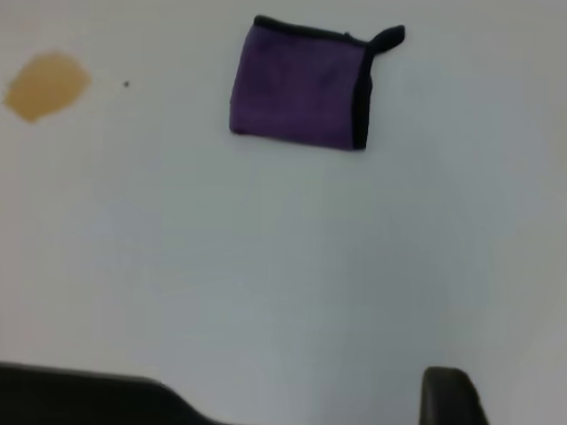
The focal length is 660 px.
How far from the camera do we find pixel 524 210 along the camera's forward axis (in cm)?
52.4

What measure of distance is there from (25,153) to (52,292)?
0.123 meters

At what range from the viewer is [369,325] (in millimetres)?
480

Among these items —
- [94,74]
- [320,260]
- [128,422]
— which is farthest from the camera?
[94,74]

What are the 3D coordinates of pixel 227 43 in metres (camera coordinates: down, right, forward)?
(-0.149, -0.049, 0.593)

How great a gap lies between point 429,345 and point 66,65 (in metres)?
0.380

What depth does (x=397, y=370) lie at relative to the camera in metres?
0.466

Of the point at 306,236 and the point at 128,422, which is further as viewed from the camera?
the point at 306,236

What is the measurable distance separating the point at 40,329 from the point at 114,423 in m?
0.087

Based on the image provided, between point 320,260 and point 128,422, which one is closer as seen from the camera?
point 128,422

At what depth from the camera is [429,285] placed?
1.623 ft

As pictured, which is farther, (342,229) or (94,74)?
(94,74)

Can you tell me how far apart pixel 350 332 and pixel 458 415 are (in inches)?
14.98

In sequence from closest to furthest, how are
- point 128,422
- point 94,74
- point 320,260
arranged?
point 128,422 < point 320,260 < point 94,74

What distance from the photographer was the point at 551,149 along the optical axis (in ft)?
1.801

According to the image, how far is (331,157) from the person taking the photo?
1.780ft

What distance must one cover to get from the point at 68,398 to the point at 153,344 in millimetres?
65

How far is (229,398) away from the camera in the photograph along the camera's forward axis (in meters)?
0.456

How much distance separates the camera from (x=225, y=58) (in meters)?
0.585

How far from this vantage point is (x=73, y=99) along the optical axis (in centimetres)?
56.3

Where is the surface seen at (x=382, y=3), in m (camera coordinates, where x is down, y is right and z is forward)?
(-0.191, 0.091, 0.616)

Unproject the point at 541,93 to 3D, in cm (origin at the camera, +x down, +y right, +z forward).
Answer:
(-10.2, 22.1, 57.4)

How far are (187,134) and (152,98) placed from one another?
47 millimetres
